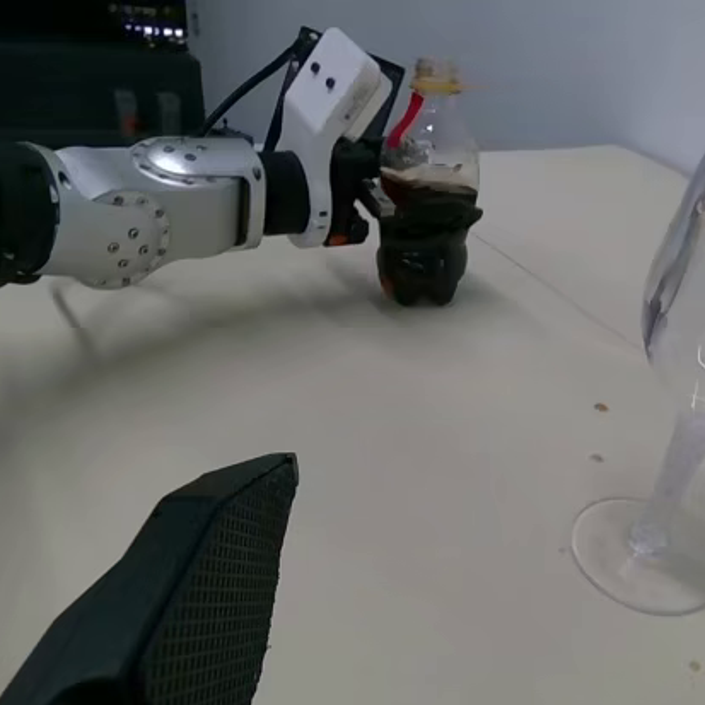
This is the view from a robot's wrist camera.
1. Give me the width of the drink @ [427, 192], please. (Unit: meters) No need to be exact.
0.06 m
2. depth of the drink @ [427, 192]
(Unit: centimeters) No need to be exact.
41 cm
